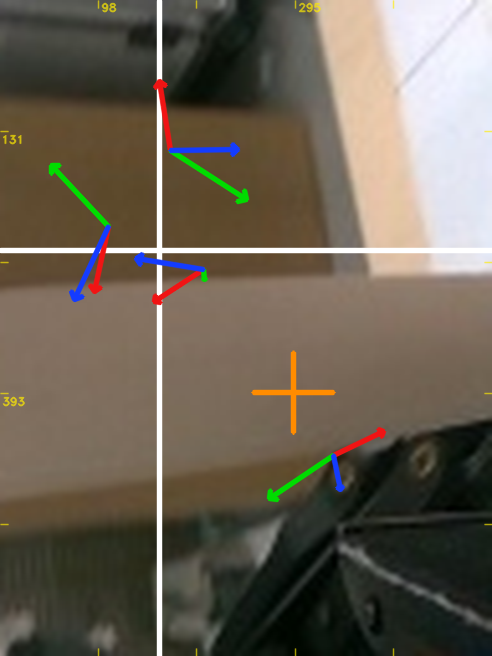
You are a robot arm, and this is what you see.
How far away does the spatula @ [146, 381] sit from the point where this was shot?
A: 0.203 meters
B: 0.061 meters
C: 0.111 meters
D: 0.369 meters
C
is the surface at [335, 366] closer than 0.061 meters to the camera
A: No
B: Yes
A
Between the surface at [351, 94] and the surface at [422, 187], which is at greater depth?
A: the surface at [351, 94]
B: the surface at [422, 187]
A
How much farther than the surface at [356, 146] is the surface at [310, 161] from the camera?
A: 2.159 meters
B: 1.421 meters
B
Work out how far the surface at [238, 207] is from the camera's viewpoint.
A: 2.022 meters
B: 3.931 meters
A
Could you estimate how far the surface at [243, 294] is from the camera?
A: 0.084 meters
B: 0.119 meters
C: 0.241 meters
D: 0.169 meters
B
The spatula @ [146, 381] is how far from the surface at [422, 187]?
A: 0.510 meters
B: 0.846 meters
A
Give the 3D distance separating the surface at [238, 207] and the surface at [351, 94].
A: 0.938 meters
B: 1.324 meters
B
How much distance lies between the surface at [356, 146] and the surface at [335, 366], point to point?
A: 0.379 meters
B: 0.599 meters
B
